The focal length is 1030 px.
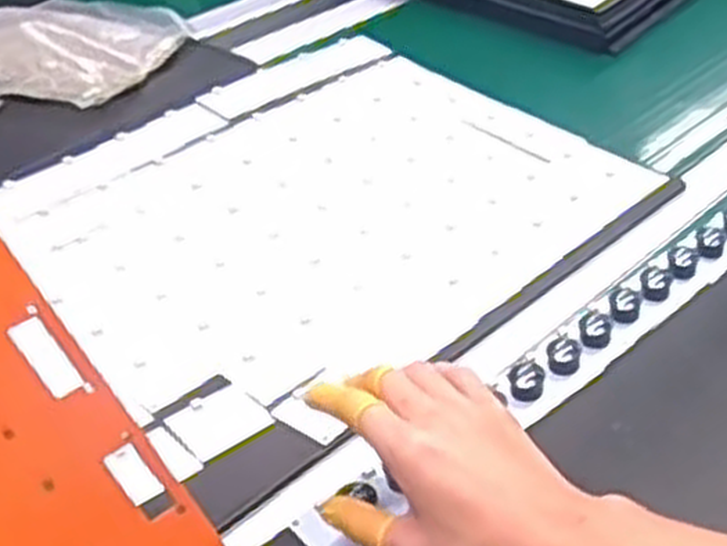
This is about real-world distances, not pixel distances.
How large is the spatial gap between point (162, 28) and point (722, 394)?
627 millimetres

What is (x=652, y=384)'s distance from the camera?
630 mm

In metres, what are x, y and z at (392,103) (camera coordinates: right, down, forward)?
(0.031, -0.144, 0.915)

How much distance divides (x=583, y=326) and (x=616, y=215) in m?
0.15

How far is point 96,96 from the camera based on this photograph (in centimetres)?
93.1

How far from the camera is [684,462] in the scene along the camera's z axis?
0.57 meters

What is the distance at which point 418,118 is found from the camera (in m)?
0.89

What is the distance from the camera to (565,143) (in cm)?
86.0

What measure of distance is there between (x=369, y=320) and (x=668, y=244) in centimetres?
21.8

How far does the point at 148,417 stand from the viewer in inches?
25.29

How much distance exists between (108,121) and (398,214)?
10.22 inches

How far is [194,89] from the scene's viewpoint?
36.94 inches

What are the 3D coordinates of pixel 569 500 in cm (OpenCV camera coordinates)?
(9.7, 10.7, 47.2)

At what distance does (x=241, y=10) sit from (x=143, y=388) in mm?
637

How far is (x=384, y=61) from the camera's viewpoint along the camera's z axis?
977 mm

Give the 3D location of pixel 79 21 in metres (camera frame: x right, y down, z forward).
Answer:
(-0.234, -0.216, 1.009)

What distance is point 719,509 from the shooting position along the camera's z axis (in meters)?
0.55

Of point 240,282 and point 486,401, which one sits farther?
point 240,282

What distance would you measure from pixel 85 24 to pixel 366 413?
0.61m
